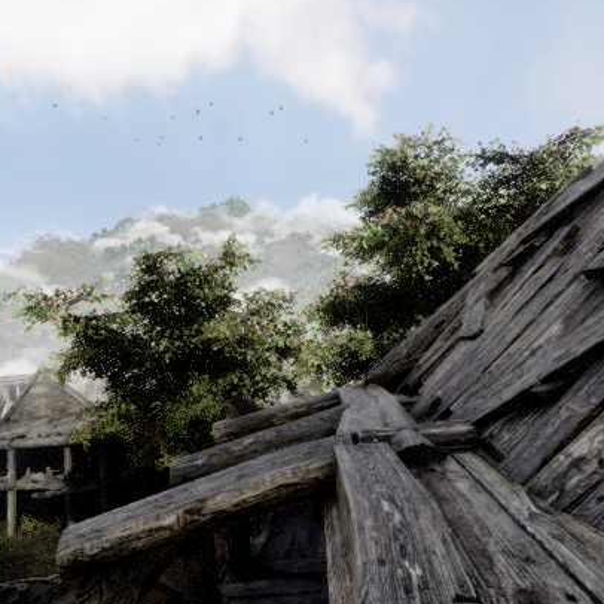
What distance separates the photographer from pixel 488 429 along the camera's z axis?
11.2 feet

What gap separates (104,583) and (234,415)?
442cm

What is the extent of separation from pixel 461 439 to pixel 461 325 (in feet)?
11.3

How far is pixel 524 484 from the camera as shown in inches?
99.1

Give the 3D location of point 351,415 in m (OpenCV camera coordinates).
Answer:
(0.51, 1.20, 4.83)

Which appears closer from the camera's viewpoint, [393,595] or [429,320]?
[393,595]

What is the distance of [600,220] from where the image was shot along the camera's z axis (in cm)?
521

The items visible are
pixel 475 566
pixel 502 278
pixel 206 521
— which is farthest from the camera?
pixel 502 278

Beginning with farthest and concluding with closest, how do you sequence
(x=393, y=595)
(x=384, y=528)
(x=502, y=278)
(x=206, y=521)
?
(x=502, y=278) > (x=206, y=521) > (x=384, y=528) > (x=393, y=595)

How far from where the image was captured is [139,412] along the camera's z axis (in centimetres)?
1601

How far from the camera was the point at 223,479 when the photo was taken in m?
3.65

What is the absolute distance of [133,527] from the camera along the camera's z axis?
11.7ft

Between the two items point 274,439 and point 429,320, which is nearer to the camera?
point 274,439

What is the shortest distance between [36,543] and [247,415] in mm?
20981

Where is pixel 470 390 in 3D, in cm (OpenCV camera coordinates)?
(156, 84, 436)

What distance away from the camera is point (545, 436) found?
2.68 metres

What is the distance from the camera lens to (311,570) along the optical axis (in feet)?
25.3

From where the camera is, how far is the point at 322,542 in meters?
9.26

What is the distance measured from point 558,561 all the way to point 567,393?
4.50ft

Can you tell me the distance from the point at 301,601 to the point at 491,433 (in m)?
5.25

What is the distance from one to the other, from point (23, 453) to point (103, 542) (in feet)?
97.2

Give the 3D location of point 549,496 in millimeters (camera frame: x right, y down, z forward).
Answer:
(1214, 962, 2259)

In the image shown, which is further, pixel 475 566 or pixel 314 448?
pixel 314 448
